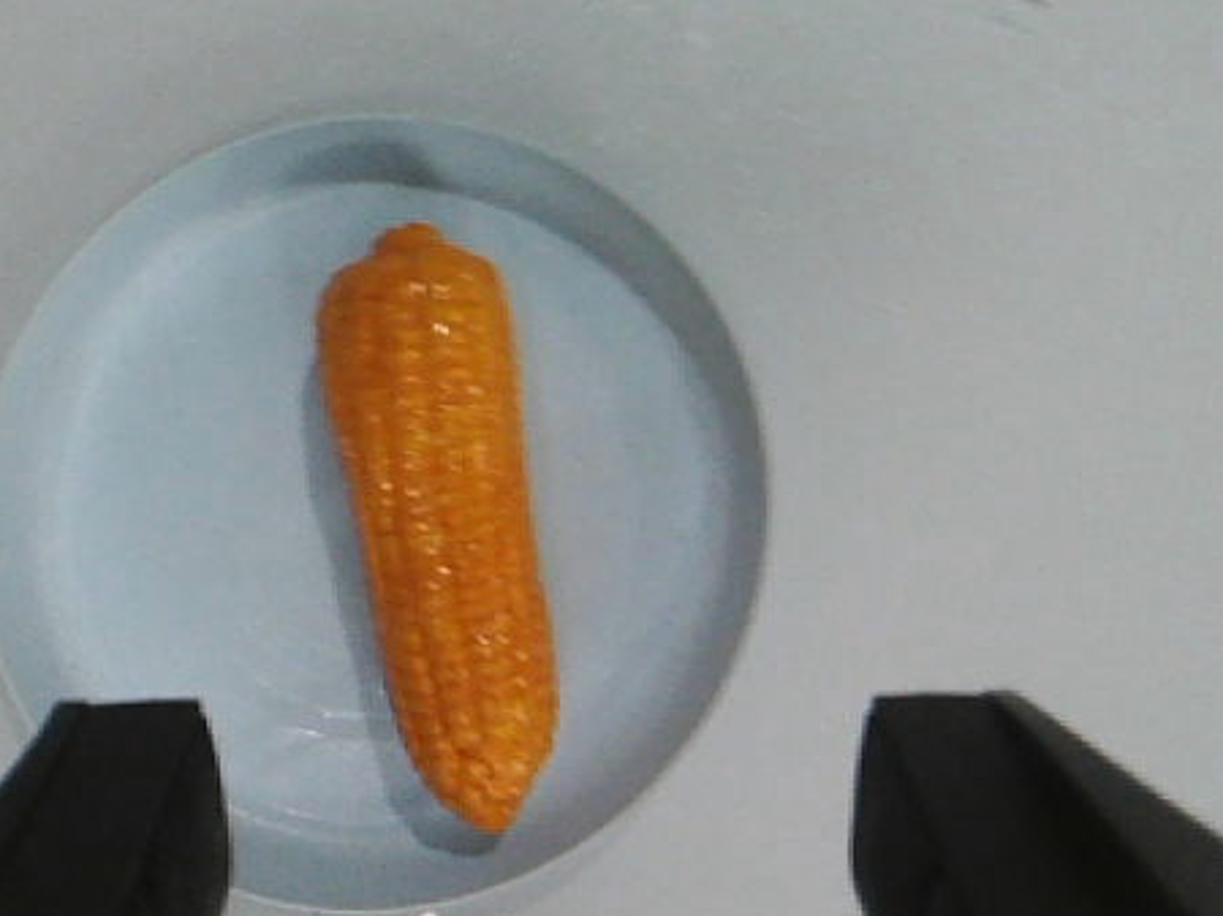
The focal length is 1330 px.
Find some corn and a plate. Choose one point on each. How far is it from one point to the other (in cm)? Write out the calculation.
Corn: pixel (417, 343), depth ≈ 27.9 cm
Plate: pixel (169, 553), depth ≈ 32.4 cm
Gap in the image plane ≈ 7.9 cm
Depth gap = 32.4 - 27.9 = 4.5 cm
Distance = √(gap in the image plane² + depth gap²) = √(7.9² + 4.5²) = 9.1 cm
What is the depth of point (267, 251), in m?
0.323
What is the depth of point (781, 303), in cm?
32.6
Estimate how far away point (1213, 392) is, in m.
0.326
